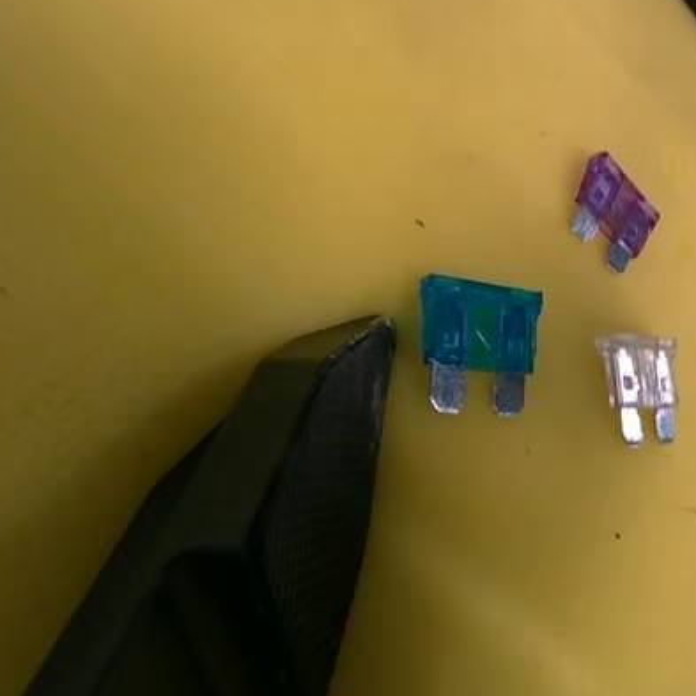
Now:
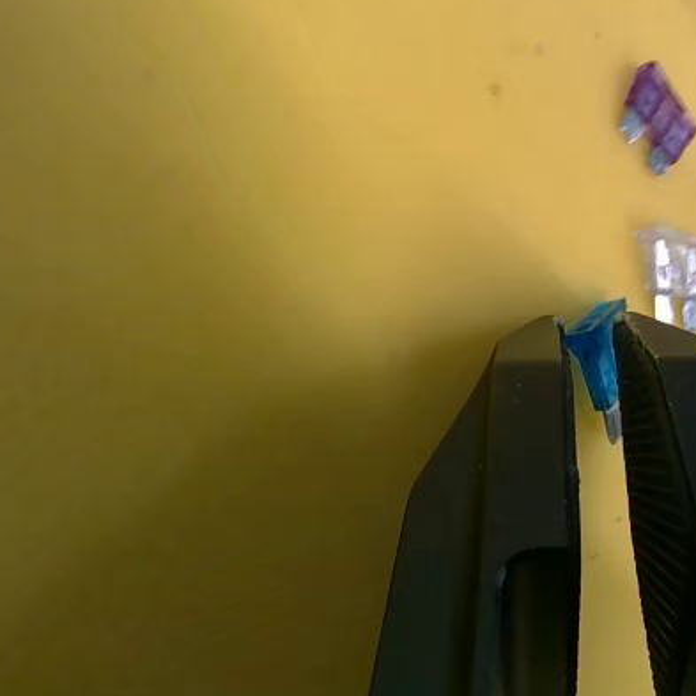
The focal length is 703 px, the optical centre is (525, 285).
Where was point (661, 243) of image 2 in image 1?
[624, 352]
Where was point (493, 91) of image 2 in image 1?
[422, 214]
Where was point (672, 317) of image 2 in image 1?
[643, 431]
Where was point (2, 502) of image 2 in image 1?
out of view
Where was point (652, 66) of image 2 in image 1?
[603, 157]
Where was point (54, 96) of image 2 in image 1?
out of view
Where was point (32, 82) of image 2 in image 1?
out of view
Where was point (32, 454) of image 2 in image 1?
out of view
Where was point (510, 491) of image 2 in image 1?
on the gripper
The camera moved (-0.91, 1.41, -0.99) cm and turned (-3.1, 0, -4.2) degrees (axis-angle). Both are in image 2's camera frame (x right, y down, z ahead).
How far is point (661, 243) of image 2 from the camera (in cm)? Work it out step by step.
Match in image 1: (624, 352)
Lens distortion: small
Corrected for the turn = (624, 352) rotated by (3.1, 0, 4.2) degrees = (620, 321)
Parallax in y = 321 - 243 = 78 px
Pixels from centre = 321 - 285 = 36 px
Depth = (focal length * move down - pixels from centre * move ahead) / parallax = (703 * 1.41 - 36 * (-0.99)) / 78 = (991.23 - (-35.64)) / 78 = 1026.87 / 78 = 13.2 cm
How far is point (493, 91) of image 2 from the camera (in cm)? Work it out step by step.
Match in image 1: (422, 214)
Lens distortion: small
Corrected for the turn = (422, 214) rotated by (3.1, 0, 4.2) degrees = (428, 168)
Parallax in y = 168 - 91 = 77 px
Pixels from centre = 168 - 285 = -117 px
Depth = (focal length * move down - pixels from centre * move ahead) / parallax = (703 * 1.41 - (-117) * (-0.99)) / 77 = (991.23 - 115.83) / 77 = 875.4 / 77 = 11.4 cm
